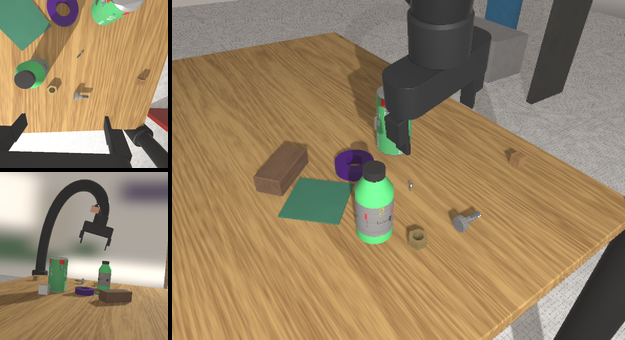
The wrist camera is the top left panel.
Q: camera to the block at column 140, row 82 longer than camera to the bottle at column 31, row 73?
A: Yes
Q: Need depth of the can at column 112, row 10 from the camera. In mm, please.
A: It's 187 millimeters away.
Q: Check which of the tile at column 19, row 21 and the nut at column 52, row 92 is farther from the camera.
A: Probably the nut.
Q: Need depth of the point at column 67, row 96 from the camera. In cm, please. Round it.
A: 33 centimeters from the camera.
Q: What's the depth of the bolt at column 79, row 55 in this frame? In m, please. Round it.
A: 0.30 meters from the camera.
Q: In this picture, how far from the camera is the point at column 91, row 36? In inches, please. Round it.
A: About 11 inches from the camera.
